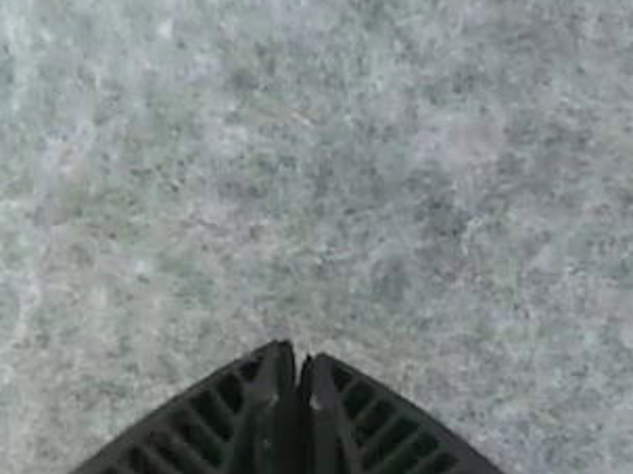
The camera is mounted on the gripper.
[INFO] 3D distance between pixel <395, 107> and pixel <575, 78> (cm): 2.9
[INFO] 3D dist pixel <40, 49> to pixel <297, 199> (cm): 4.3
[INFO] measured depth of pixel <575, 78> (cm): 14.7
